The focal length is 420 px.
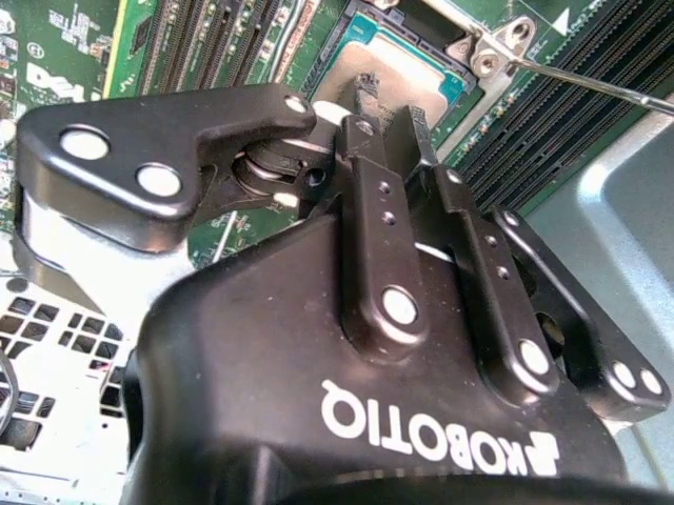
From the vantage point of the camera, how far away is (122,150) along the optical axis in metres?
0.064

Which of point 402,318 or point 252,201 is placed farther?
point 252,201

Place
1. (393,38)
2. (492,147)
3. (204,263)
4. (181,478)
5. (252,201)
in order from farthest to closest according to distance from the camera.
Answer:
(204,263) → (492,147) → (393,38) → (252,201) → (181,478)

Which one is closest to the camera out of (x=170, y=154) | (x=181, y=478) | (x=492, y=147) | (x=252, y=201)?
(x=181, y=478)

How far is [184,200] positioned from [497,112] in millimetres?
131

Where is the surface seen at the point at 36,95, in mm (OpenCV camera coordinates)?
(-111, -58, 153)

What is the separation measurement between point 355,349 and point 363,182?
0.036 m

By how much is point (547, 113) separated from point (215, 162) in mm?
127

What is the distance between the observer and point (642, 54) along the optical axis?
0.139 metres

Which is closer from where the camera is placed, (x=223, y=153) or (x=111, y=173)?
(x=111, y=173)

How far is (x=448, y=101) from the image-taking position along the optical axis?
0.147 meters

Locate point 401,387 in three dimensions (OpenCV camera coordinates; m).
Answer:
(0.009, 0.020, 0.060)

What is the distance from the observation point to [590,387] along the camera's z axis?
80 mm

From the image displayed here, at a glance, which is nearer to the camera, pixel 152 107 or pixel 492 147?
pixel 152 107

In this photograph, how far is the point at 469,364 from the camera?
70 millimetres

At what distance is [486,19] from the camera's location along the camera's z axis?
13.3cm

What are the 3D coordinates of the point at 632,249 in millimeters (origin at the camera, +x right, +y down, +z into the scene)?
(105, -1, 147)

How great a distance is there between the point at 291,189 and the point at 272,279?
4.8 centimetres

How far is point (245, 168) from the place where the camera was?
0.103 metres

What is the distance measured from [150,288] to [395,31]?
0.370ft

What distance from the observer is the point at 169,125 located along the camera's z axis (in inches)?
2.89

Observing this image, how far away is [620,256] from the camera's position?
0.149 meters

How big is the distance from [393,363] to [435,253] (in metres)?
0.034
